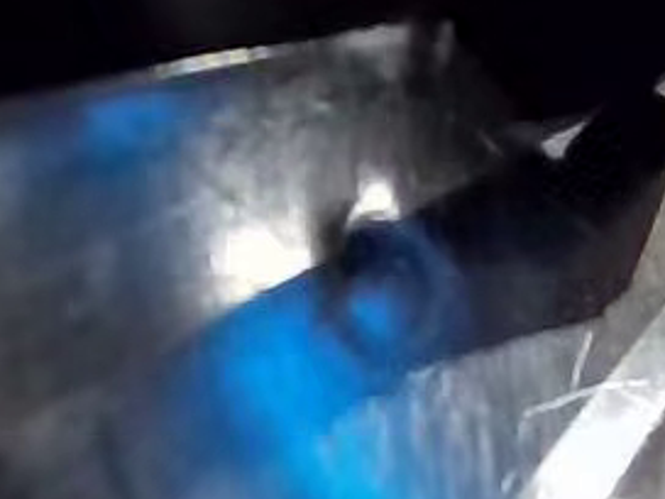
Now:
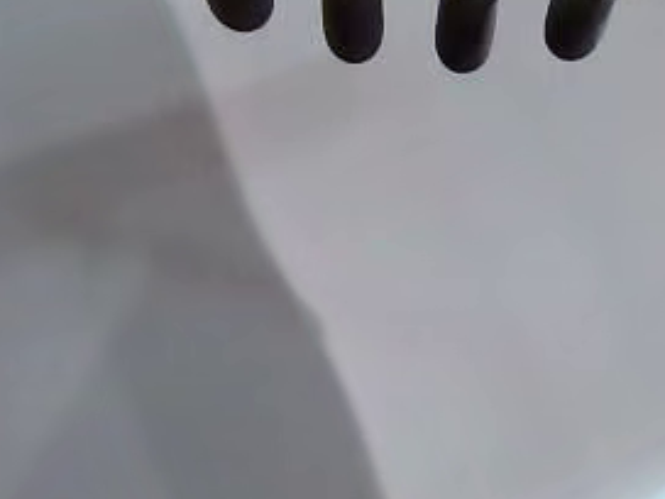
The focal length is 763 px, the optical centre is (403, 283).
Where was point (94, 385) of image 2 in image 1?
out of view
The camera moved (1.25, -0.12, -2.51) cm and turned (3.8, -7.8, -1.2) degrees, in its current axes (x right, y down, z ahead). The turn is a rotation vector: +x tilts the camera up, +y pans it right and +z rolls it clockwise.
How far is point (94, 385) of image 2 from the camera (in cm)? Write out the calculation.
Match in image 1: out of view, so can't triangulate
Depth ≈ 63.6 cm
